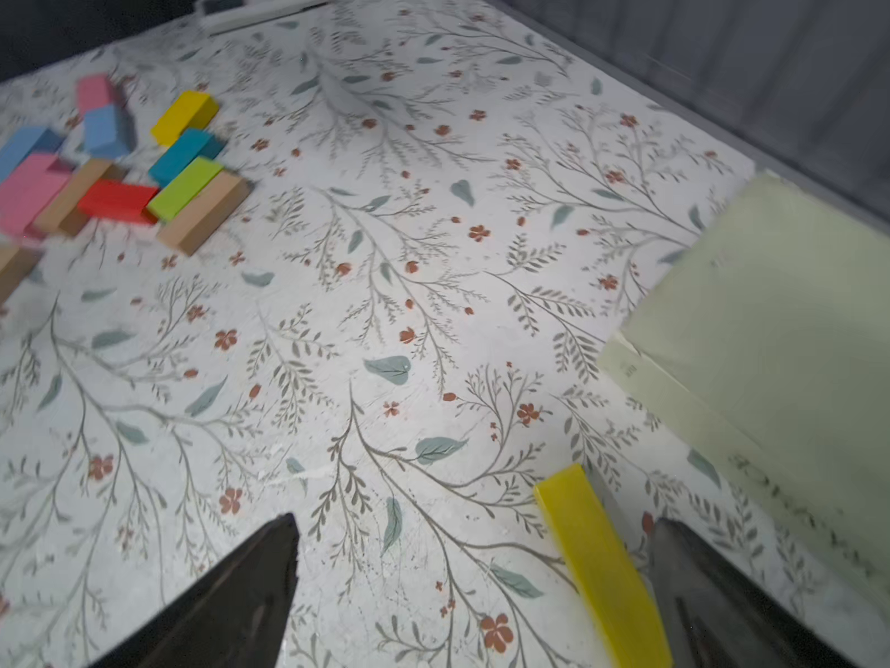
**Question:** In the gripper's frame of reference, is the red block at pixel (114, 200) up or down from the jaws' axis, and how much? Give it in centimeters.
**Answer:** Move 3.6cm up.

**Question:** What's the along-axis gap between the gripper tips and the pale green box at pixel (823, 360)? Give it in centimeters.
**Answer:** Approx. 11.0cm.

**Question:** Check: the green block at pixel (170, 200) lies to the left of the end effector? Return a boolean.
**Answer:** True

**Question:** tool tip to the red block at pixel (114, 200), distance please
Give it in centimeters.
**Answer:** The gap is 41.1cm.

